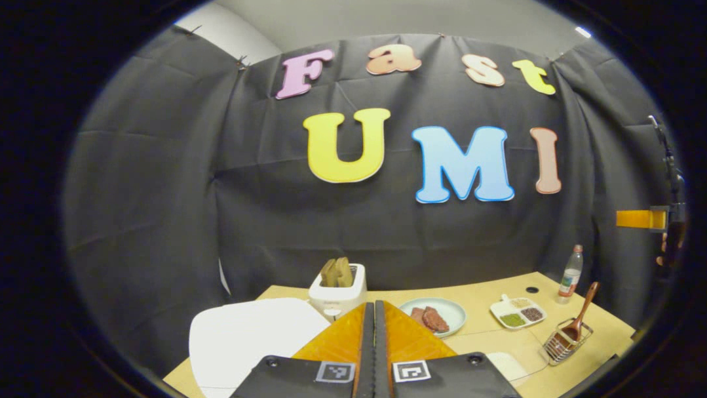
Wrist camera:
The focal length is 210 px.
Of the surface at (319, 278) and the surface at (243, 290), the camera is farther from the surface at (243, 290).
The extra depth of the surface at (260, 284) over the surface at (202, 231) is 127 mm.
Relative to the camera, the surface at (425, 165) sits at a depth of 731 mm.
